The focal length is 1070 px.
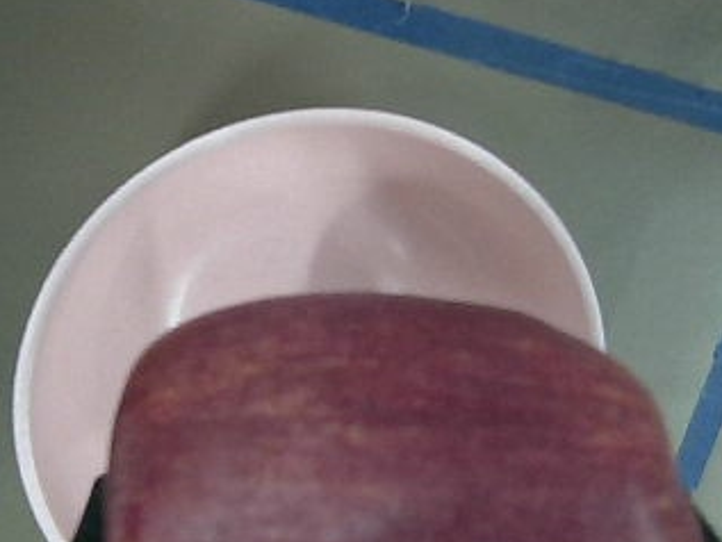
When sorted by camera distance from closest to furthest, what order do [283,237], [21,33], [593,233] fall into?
1. [21,33]
2. [283,237]
3. [593,233]

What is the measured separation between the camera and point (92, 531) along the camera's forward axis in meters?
0.13

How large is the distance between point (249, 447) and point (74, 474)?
0.352 feet

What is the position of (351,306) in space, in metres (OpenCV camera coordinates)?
(-0.001, 0.005, 0.142)

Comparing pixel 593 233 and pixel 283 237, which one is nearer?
pixel 283 237

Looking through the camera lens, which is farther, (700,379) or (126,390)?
(700,379)

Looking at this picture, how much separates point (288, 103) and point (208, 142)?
4.0 centimetres

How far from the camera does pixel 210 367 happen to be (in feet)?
0.44

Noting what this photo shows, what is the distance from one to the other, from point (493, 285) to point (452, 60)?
56 mm

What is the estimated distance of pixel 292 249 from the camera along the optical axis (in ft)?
0.84

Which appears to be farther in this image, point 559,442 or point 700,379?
point 700,379

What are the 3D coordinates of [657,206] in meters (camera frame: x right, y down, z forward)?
(0.075, -0.017, 0.277)

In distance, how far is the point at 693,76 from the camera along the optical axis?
0.883 feet

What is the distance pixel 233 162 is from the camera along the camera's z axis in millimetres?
231

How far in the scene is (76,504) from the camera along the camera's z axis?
0.22 m

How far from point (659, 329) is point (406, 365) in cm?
17.2

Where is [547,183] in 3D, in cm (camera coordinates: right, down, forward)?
(4.6, -2.2, 26.9)

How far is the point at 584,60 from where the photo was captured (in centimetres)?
26.2

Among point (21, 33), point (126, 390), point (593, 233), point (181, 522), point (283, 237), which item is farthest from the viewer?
point (593, 233)

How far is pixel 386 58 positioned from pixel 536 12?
0.04m

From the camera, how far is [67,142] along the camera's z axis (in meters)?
0.24

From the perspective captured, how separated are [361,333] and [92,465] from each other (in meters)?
0.11

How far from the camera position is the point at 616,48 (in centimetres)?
26.3
